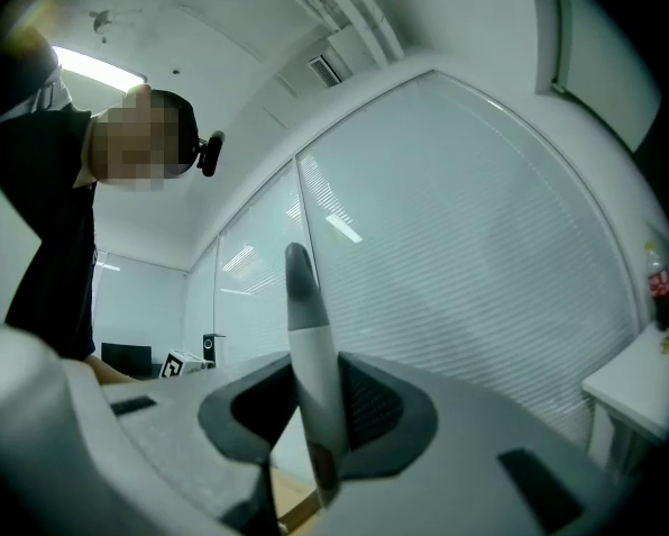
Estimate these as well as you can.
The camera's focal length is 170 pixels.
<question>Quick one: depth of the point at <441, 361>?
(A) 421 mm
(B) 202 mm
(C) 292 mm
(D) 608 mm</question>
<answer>A</answer>
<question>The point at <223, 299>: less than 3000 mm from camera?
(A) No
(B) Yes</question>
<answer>B</answer>
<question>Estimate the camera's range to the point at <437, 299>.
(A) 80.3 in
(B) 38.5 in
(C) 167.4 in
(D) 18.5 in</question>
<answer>D</answer>
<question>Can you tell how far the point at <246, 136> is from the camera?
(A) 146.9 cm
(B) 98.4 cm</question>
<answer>A</answer>
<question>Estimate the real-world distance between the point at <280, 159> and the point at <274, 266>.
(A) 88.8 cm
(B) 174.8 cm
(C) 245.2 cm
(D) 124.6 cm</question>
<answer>A</answer>
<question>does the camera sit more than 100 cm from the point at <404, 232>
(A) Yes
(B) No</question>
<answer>B</answer>
